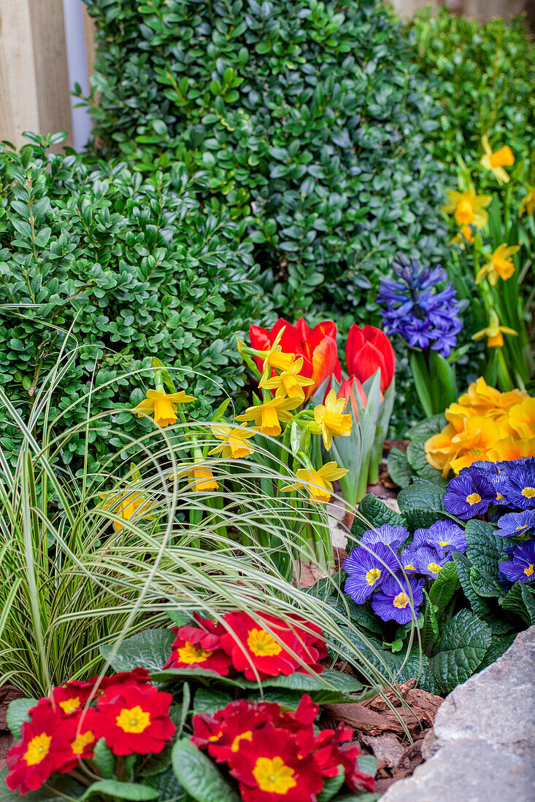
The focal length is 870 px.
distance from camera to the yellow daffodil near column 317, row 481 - 24.3 inches
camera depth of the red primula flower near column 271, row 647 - 19.4 inches
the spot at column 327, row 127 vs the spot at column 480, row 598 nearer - the spot at column 480, row 598
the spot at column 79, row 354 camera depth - 26.1 inches
